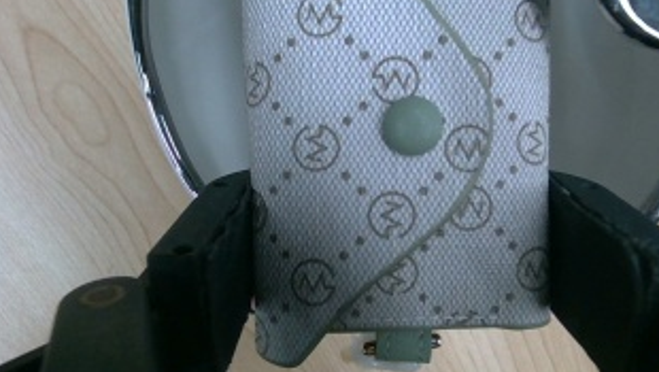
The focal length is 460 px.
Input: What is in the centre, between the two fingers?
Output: It looks like a small monogrammed pouch or wallet with a flap.
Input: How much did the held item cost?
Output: I can't tell its price from the photo.
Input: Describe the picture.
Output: A black gripper holds a light grey pouch with a circled-letter pattern and a green round snap above a wood-grain surface, with shiny-rimmed grey round objects behind it.
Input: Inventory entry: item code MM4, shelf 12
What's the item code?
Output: MM4
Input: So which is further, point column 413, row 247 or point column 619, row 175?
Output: point column 619, row 175
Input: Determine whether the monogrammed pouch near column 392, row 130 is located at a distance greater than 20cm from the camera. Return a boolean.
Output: false
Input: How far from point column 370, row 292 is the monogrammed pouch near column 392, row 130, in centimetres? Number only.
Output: 2.9
